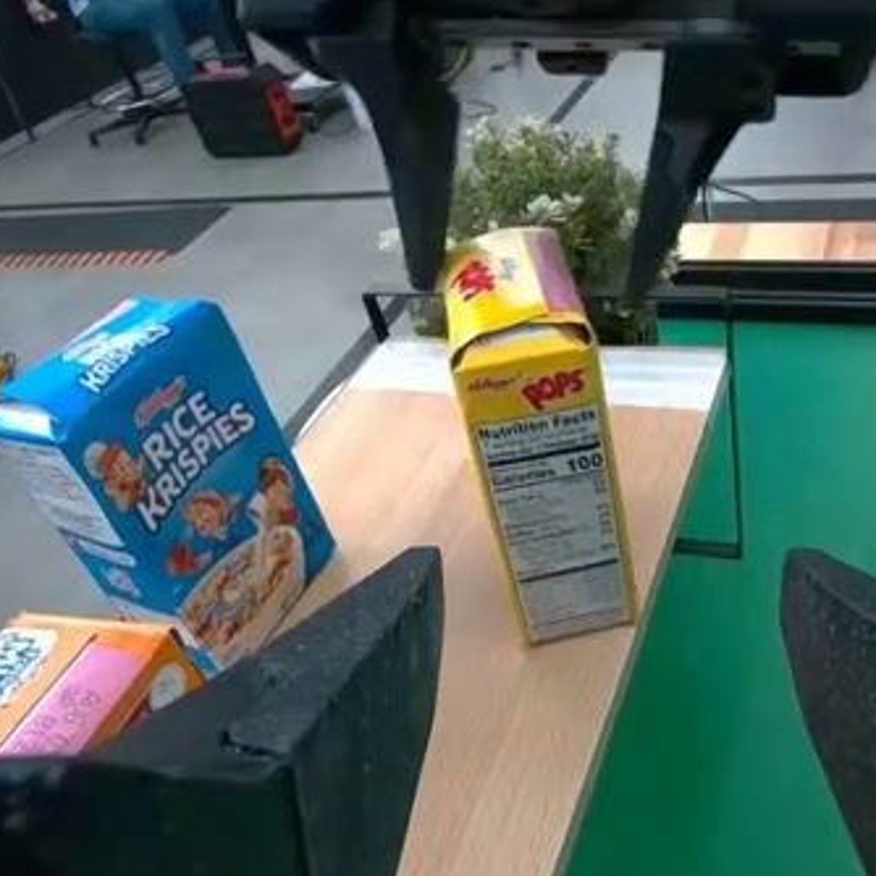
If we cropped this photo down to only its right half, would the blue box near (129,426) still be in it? no
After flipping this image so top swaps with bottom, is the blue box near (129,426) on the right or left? left
